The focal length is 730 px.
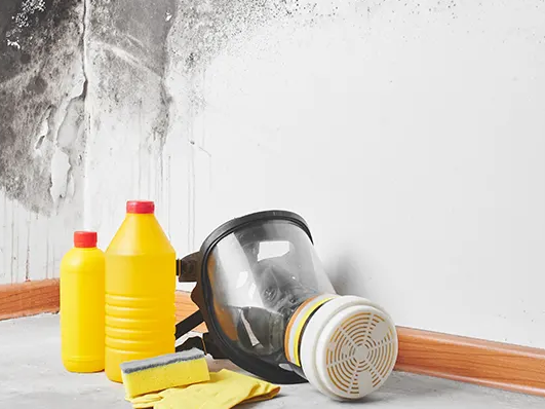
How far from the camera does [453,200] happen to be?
139 centimetres

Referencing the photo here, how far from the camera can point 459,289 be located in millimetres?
1389

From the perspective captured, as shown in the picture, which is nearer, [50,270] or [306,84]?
[306,84]

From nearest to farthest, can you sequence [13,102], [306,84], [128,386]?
1. [128,386]
2. [306,84]
3. [13,102]

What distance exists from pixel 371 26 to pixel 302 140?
290 millimetres

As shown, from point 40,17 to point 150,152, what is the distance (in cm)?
47

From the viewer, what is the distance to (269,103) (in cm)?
166

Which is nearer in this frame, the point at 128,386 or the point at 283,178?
the point at 128,386

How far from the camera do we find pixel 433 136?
1.41 m

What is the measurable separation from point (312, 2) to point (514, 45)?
0.48 m

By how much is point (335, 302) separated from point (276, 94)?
0.60 m

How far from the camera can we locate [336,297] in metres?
1.26

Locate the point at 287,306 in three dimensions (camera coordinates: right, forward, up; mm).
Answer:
(28, 1334, -187)

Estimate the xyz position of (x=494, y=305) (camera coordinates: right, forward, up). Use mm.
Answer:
(414, 1344, -189)

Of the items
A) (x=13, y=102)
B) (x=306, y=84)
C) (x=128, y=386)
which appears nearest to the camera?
(x=128, y=386)

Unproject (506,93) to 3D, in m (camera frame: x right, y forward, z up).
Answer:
(0.43, 1.31, 0.20)

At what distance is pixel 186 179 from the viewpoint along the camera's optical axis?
1854 millimetres

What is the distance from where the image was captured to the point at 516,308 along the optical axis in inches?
51.8

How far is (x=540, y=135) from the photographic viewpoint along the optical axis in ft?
4.18

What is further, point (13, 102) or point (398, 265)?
point (13, 102)

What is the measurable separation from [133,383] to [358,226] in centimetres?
56

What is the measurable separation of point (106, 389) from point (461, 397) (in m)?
0.64

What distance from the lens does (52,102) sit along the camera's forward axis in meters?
2.00
